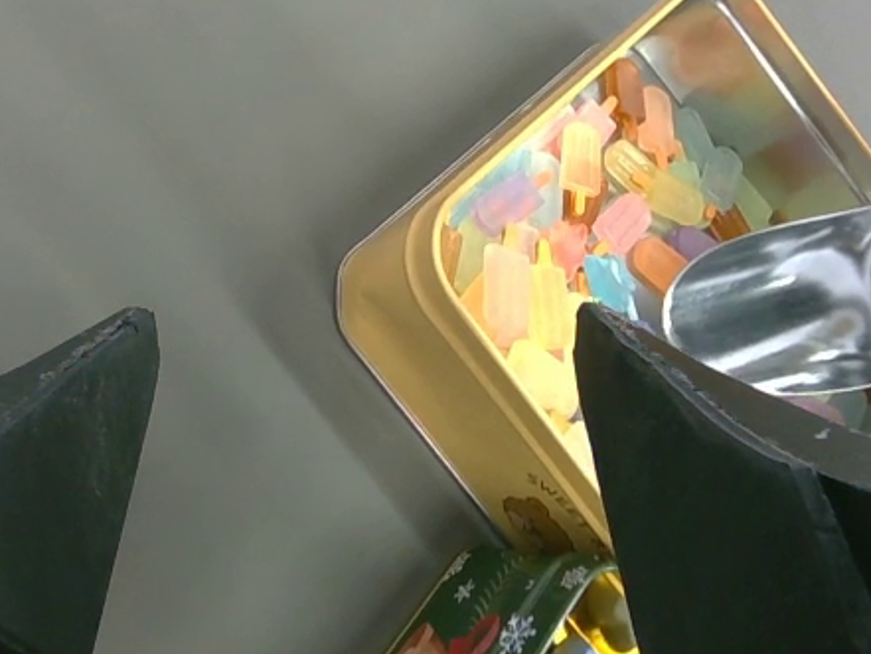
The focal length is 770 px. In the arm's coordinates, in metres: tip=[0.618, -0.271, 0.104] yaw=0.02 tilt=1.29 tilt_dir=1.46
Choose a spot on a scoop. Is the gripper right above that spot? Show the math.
Scoop: pixel (858, 299)
Spot straight below the gripper: (258, 387)
Gap right in the image ≈ 0.198 m
Gap up in the image ≈ 0.039 m
Image right, in the arm's axes = (cos(yaw), sin(yaw)) = (cos(0.02), sin(0.02)) = (1.000, 0.020)
Image up, in the arm's axes = (-sin(yaw), cos(yaw)) = (-0.020, 1.000)
Move = gap right · image right + gap up · image up = 0.198 · (1.000, 0.020) + 0.039 · (-0.020, 1.000) = (0.197, 0.043) m
Goal = tip + move = (0.618, -0.271) + (0.197, 0.043) = (0.815, -0.228) m
Length of the move = √(0.197² + 0.043²) = 0.202 m
Lined up (within 0.02 m)? 0.202 ≥ 0.02, so no
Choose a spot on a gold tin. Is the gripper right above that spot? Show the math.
Gold tin: pixel (710, 38)
Spot straight below the gripper: (258, 387)
Gap right in the image ≈ 0.156 m
Gap up in the image ≈ 0.135 m
Image right, in the arm's axes = (cos(yaw), sin(yaw)) = (cos(0.02), sin(0.02)) = (1.000, 0.020)
Image up, in the arm's axes = (-sin(yaw), cos(yaw)) = (-0.020, 1.000)
Move = gap right · image right + gap up · image up = 0.156 · (1.000, 0.020) + 0.135 · (-0.020, 1.000) = (0.153, 0.138) m
Goal = tip + move = (0.618, -0.271) + (0.153, 0.138) = (0.771, -0.133) m
Length of the move = √(0.153² + 0.138²) = 0.206 m
Lined up (within 0.02 m)? 0.206 ≥ 0.02, so no
